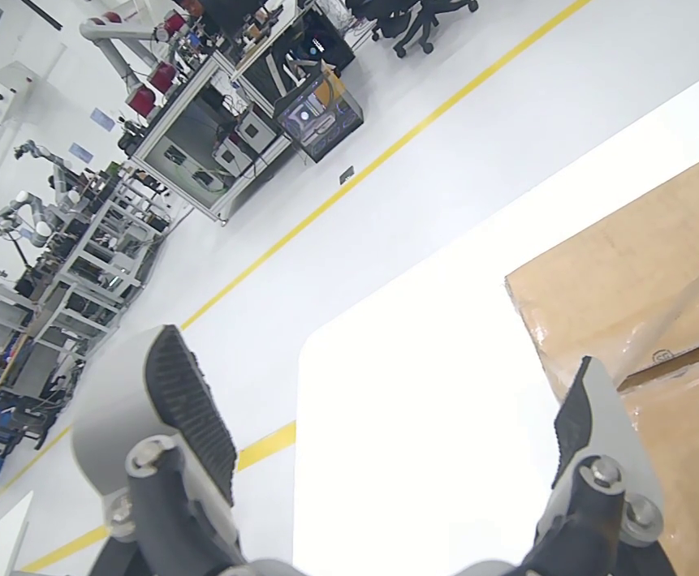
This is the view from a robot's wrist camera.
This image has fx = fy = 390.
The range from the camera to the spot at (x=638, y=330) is 0.21 m.
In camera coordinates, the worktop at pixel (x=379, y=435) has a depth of 0.49 m.
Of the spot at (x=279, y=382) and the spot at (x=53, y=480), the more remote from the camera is the spot at (x=53, y=480).
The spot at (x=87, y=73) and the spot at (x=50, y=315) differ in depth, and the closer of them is the spot at (x=50, y=315).
